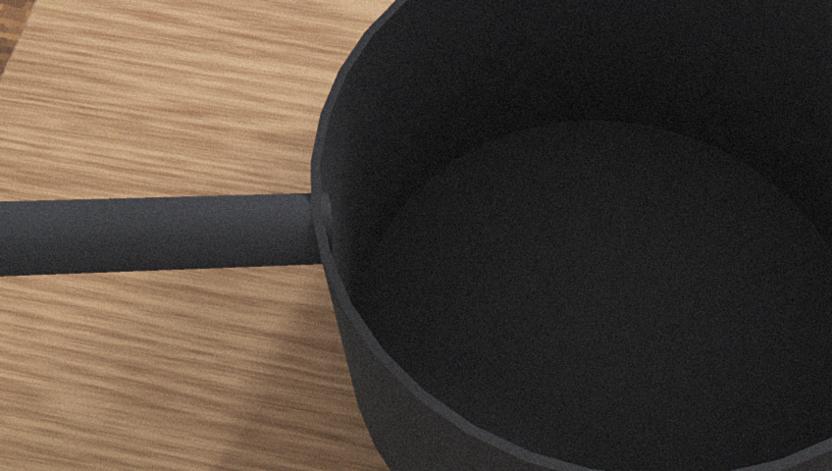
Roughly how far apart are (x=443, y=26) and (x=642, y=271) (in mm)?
124

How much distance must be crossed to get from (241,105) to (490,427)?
0.178 metres

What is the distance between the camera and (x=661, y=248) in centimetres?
50.9

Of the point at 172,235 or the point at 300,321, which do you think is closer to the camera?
the point at 172,235

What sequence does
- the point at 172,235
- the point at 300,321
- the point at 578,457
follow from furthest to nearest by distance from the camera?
the point at 300,321
the point at 578,457
the point at 172,235

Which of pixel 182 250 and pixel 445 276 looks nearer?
pixel 182 250

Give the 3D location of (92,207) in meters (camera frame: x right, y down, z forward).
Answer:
(-0.094, -0.008, 0.383)

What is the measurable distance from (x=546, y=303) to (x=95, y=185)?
0.190 meters

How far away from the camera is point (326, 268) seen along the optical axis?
0.383 m

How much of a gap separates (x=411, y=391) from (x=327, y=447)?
4.88 inches

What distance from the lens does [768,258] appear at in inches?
19.89

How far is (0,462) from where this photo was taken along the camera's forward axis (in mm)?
479

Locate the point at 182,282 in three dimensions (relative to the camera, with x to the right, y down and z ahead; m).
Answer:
(-0.091, 0.018, 0.514)

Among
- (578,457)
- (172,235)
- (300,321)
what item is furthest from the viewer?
(300,321)

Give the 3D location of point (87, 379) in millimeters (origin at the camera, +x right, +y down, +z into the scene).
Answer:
(-123, 54, 494)

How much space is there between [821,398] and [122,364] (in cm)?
25.9

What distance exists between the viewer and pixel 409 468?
1.429 feet

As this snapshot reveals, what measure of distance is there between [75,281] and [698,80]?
0.254m

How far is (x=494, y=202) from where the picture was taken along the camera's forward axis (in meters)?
0.521

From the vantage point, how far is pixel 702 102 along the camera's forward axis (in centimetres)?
51.3

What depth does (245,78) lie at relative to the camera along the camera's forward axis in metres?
0.562

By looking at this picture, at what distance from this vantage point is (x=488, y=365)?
19.16 inches
